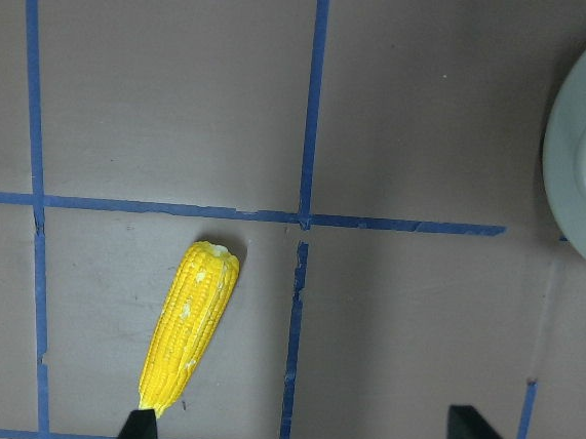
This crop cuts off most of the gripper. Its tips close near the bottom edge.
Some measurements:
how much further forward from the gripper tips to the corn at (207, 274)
Approximately 23.5 centimetres
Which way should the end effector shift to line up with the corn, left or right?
Left
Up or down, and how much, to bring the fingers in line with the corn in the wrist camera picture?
0.9 centimetres up
